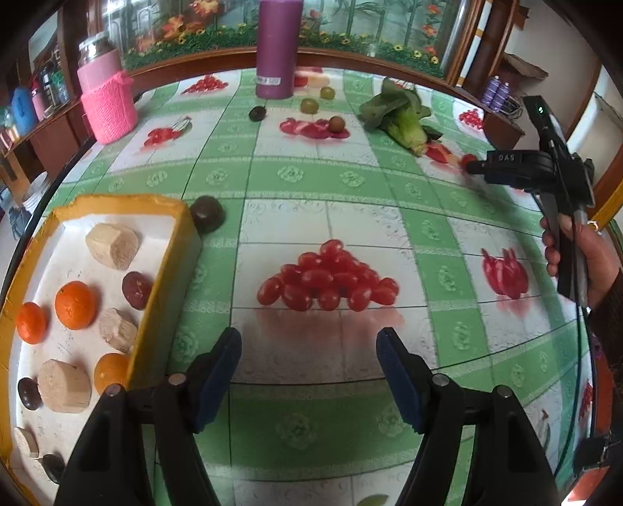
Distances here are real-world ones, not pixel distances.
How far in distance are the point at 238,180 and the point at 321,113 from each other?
0.611ft

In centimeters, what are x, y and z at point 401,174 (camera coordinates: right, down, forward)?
(10.2, -10.1, 23.2)

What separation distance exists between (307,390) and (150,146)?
0.31 meters

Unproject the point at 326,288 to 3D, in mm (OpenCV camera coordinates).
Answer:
(12, 13, 155)

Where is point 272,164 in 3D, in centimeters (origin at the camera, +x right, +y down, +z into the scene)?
(-3.4, -9.9, 21.3)

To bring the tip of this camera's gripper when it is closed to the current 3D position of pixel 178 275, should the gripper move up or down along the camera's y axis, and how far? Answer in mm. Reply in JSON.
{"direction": "up", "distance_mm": 31}

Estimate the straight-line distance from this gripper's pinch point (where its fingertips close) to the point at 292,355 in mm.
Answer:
18

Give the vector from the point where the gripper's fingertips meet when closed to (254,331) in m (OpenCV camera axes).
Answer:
(-0.031, 0.003, 0.006)

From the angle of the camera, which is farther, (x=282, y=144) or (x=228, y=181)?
(x=282, y=144)

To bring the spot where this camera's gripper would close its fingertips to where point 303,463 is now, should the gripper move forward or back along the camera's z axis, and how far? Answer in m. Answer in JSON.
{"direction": "back", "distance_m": 0.030}

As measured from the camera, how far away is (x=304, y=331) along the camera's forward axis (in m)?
0.14

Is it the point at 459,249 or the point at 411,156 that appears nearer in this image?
the point at 459,249

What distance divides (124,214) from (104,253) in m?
0.03

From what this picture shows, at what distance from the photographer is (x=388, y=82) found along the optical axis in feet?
0.73

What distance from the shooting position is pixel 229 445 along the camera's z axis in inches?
3.96

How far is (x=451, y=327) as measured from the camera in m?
0.15

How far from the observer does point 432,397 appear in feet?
0.22

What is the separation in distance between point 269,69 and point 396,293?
1.145 feet

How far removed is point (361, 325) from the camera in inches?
5.74

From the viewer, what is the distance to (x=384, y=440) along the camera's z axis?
110mm

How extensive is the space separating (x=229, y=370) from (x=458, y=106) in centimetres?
60.5

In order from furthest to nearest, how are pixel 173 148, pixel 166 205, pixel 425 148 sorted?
1. pixel 425 148
2. pixel 173 148
3. pixel 166 205

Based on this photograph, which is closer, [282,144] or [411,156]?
[282,144]

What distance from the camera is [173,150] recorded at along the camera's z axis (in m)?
0.22

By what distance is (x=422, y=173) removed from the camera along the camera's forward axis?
0.24 m

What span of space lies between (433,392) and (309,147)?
24.5 centimetres

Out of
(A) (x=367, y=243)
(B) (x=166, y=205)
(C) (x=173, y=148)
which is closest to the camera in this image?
(B) (x=166, y=205)
